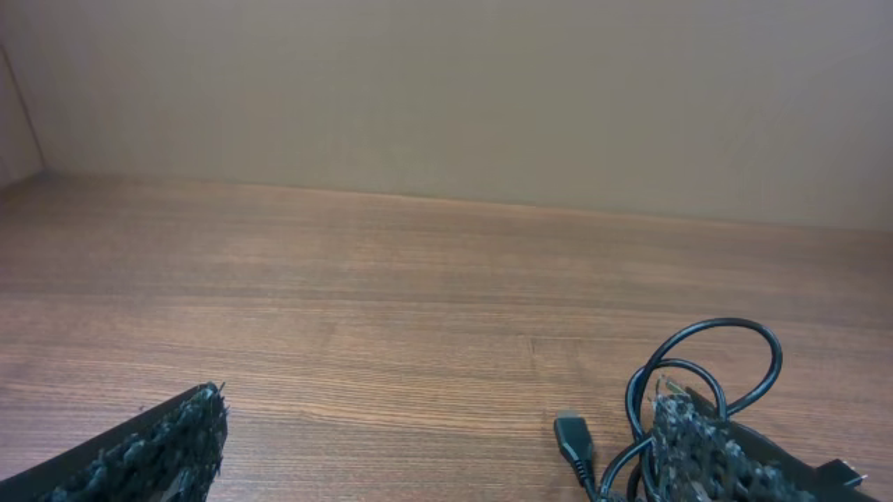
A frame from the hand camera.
The black plug at (575, 445): left or right of the hand? right
Where along the depth axis is the black plug at (575, 445), counting from the camera (centimetres)? Digits only. 28.0
